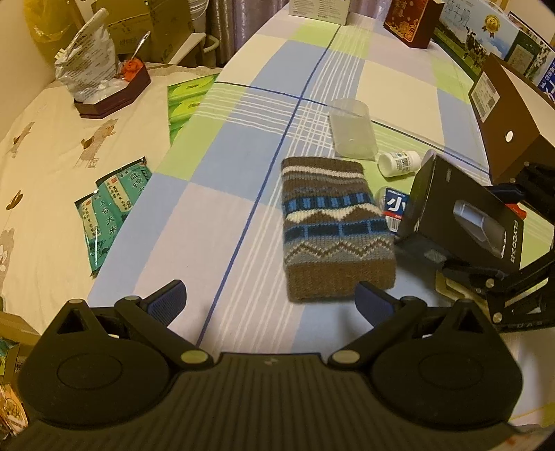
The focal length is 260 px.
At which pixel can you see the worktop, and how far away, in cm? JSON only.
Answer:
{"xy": [215, 194], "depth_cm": 25.4}

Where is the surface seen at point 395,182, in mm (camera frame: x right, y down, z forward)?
(142, -43, 270)

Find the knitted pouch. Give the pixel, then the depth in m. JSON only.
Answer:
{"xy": [332, 226], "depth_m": 0.207}

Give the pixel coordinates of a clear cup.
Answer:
[352, 128]

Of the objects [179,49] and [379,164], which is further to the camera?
[179,49]

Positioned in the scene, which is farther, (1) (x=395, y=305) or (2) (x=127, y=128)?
(2) (x=127, y=128)

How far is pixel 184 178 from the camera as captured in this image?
10.30 inches

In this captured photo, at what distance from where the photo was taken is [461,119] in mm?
334

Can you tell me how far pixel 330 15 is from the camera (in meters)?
0.431

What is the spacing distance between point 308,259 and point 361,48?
0.444 m

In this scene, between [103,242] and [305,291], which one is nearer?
[305,291]

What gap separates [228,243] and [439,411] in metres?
0.213

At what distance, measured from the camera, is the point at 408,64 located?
15.47 inches

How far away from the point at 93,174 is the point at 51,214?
0.594 ft

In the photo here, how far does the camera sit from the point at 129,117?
688 millimetres

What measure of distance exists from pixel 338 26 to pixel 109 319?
63.0 cm

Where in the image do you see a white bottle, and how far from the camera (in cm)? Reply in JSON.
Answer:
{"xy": [398, 162], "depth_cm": 25.2}

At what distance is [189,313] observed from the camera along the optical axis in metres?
0.203

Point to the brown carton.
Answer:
(513, 121)

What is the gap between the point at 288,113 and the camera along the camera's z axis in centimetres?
30.9

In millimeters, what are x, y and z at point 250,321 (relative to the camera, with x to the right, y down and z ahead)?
(-17, 83, 202)

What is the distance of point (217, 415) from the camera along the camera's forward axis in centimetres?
4.1
